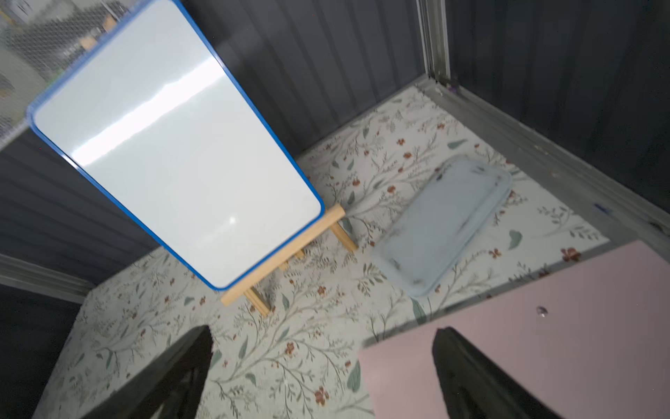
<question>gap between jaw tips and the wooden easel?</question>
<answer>10 in.</answer>
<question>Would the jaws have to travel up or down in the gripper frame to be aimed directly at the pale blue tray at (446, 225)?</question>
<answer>Down.</answer>
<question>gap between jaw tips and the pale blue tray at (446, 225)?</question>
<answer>11 in.</answer>
